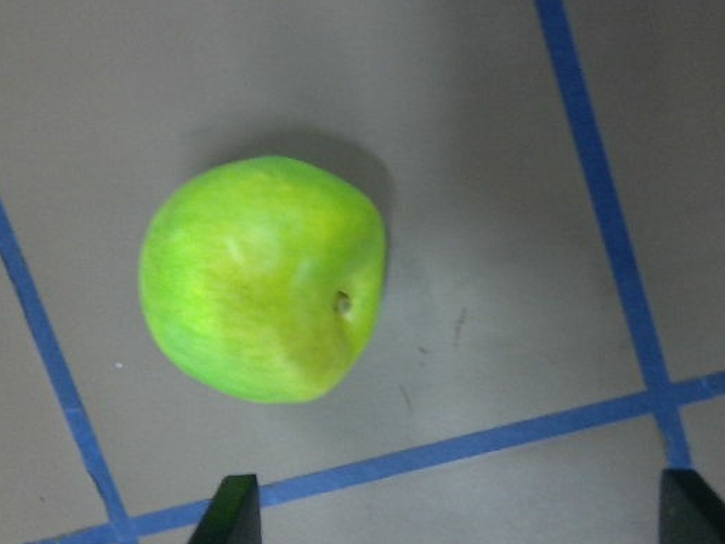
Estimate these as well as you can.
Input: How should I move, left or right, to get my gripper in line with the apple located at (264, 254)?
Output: Left.
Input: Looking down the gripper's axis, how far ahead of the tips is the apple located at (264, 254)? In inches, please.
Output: 2.0 in.
